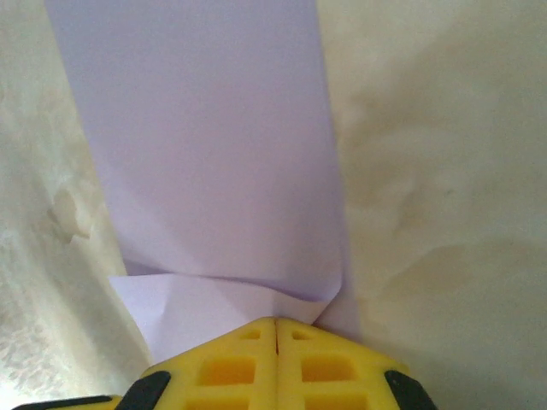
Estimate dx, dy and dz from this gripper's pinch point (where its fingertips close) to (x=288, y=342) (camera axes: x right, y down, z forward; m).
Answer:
(0.003, -0.005, -0.019)

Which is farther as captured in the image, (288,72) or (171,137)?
(171,137)

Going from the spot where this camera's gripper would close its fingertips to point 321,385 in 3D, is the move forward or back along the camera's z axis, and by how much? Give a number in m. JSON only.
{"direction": "back", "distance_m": 0.034}

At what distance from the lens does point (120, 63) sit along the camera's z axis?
0.109 m

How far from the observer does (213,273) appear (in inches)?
4.23

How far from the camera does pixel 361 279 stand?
0.075 meters

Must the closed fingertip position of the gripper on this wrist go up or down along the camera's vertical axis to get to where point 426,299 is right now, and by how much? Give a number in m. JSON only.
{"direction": "up", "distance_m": 0.017}

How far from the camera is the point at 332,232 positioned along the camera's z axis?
0.077 metres

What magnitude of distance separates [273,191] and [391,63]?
39mm

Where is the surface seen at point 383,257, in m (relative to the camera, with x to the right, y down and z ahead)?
(0.023, 0.010, 0.071)

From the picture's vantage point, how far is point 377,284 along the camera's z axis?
2.88 inches

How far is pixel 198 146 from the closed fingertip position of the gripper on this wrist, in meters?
0.057

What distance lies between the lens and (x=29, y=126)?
16.8 centimetres

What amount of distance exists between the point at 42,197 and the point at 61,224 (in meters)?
0.022

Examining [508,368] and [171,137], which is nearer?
[508,368]

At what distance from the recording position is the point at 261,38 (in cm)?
7.5

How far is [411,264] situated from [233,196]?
0.159ft

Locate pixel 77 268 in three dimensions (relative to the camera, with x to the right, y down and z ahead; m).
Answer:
(-0.105, 0.032, 0.178)

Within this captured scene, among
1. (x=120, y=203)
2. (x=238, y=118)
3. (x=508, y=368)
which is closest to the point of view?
(x=508, y=368)

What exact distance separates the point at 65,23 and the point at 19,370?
1.252 ft

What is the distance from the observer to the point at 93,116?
127 mm

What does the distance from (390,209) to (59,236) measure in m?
0.182

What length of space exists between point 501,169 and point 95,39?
126 millimetres

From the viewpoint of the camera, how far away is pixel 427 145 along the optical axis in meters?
0.060

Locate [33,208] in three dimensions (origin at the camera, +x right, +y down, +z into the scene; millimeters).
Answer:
(-141, 0, 196)

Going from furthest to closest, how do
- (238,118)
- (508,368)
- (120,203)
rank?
(120,203) → (238,118) → (508,368)

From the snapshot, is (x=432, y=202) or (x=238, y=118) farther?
(x=238, y=118)
